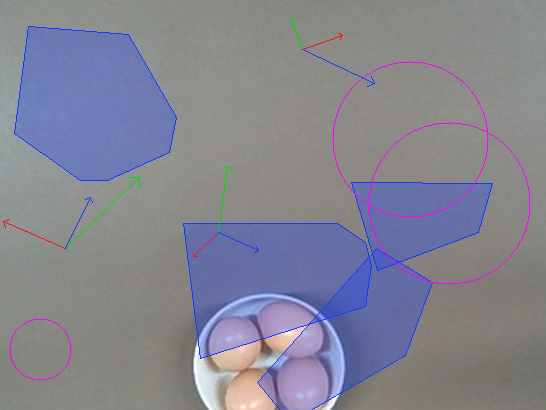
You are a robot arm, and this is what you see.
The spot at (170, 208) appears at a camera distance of 56.5 centimeters.
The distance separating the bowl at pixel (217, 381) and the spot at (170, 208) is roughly 14.7 centimeters.
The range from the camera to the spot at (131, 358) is 57.4 centimeters.
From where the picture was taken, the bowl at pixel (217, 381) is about 53.7 centimeters away.
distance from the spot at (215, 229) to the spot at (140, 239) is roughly 6.3 centimeters
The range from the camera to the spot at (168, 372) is 57.4 centimeters.
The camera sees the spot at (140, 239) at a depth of 56.8 centimeters.
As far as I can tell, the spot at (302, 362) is 52.7 centimeters from the camera.
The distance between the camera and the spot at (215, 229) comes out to 56.5 centimeters.
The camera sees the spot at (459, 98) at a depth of 54.9 centimeters.
